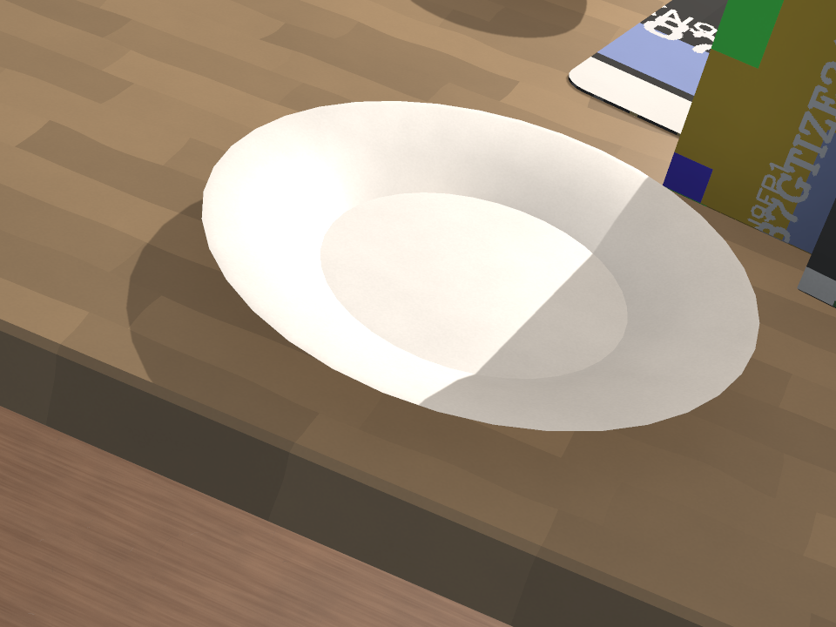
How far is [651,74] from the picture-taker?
62.3cm

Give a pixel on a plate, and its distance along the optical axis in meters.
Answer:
[480,266], 0.480 meters

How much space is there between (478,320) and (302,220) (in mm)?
61

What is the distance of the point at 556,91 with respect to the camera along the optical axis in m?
0.596

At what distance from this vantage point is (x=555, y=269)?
0.487 metres

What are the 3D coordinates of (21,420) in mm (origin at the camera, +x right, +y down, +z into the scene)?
(-327, 88, 1313)

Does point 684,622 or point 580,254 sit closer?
point 684,622

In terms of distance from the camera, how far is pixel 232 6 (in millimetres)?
595

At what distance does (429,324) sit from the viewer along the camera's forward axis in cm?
44.9

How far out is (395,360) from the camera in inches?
16.59

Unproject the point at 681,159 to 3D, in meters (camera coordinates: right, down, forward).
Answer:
(0.090, -0.052, 0.542)

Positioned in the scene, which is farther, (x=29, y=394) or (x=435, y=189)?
(x=435, y=189)

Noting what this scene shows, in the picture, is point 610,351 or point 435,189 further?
point 435,189

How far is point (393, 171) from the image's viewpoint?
50.7 cm

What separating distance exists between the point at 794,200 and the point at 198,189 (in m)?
0.196

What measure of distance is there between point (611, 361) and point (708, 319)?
0.117 ft

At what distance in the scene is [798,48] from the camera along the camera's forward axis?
0.505 metres

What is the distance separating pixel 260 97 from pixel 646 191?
13.5 cm
